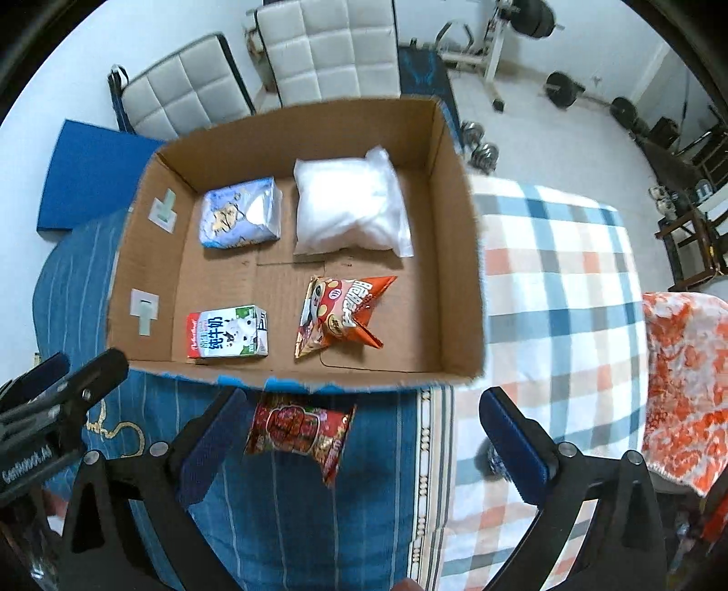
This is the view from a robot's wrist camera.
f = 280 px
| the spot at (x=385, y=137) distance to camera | 260 millimetres |
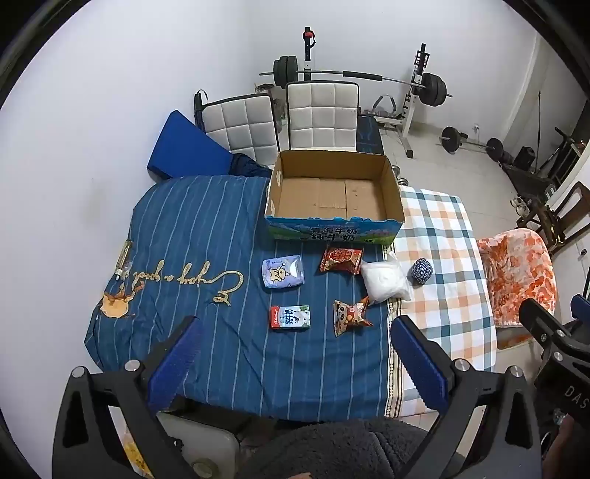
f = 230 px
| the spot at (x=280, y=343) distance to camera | 486 millimetres |
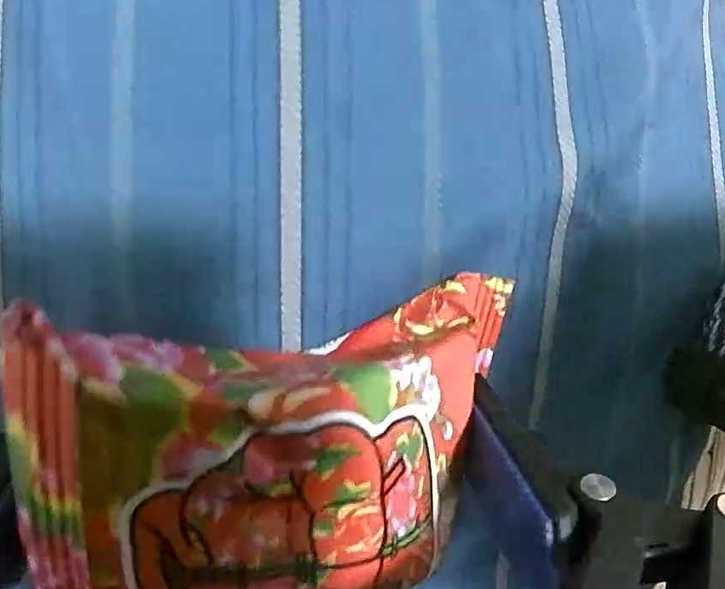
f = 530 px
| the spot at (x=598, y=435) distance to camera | 123 millimetres |
